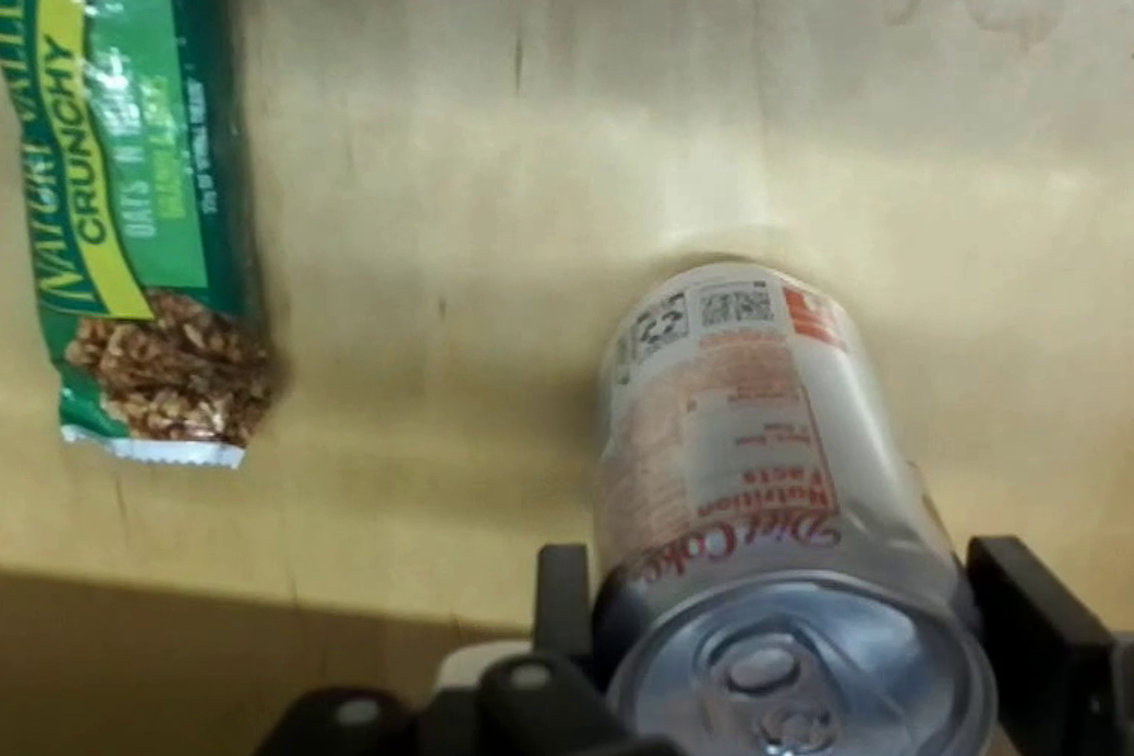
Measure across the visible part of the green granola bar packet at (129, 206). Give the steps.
True size ≈ 3.8 cm
Edges: (26, 220), (248, 192)
Size in pixels = √((248 − 26)² + (220 − 192)²) = 224 px
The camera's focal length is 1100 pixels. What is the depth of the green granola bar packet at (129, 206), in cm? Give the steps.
Depth = focal length × true size ÷ size in pixels = 1100 × 3.8 ÷ 224 = 18.7 cm
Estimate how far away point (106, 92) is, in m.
0.183
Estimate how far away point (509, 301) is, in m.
0.227
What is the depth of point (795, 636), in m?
0.148
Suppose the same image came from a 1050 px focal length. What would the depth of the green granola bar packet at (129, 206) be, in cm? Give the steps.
Depth = focal length × true size ÷ size in pixels = 1050 × 3.8 ÷ 224 = 17.8 cm
